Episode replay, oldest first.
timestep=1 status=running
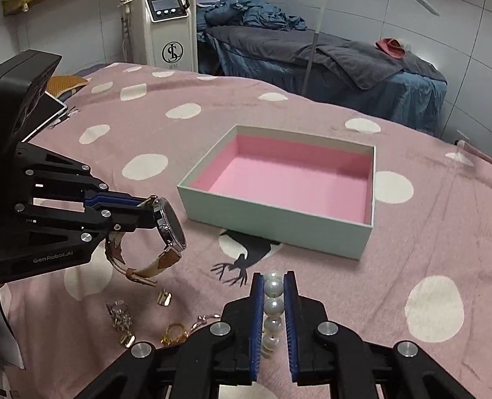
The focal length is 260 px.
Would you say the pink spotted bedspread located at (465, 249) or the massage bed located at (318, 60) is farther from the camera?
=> The massage bed.
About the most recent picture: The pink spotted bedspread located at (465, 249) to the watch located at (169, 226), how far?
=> 30.1cm.
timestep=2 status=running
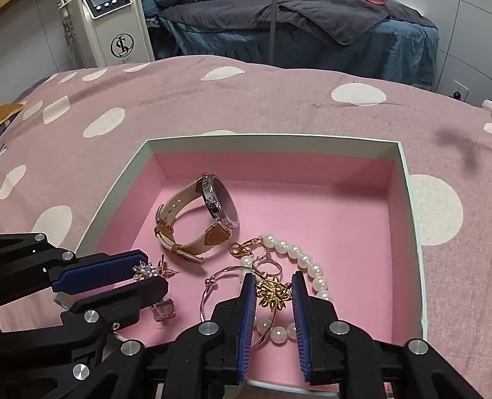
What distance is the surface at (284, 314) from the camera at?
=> 13.7cm.
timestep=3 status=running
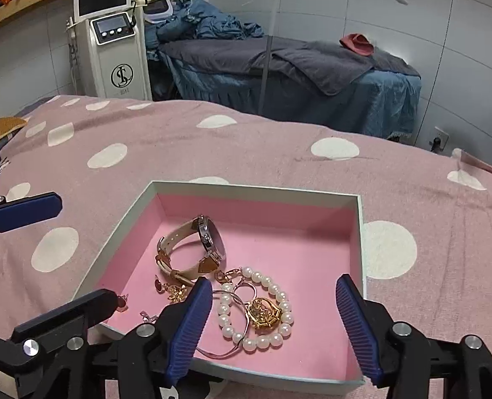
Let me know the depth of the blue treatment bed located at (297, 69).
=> 71.4cm.
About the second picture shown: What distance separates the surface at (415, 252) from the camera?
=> 9.9cm.
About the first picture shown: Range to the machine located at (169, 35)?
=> 123.1cm.
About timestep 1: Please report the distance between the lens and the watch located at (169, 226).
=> 16.6cm.
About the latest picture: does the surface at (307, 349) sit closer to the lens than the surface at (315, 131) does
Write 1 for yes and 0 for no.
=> 1
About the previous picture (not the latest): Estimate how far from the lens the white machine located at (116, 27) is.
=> 98.5cm.
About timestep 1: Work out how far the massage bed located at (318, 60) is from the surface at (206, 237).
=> 82.9cm.
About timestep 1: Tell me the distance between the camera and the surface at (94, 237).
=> 13.7cm.
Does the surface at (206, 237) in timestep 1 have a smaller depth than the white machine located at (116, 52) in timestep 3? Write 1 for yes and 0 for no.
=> 1
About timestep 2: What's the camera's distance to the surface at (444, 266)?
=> 12.8cm.
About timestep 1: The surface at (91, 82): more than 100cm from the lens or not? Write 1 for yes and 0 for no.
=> 0
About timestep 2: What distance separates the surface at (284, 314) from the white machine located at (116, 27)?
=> 146.1cm.
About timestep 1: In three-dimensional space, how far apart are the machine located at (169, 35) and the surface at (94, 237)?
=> 150.9cm.
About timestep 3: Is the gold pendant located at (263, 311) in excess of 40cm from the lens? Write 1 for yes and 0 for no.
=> 0
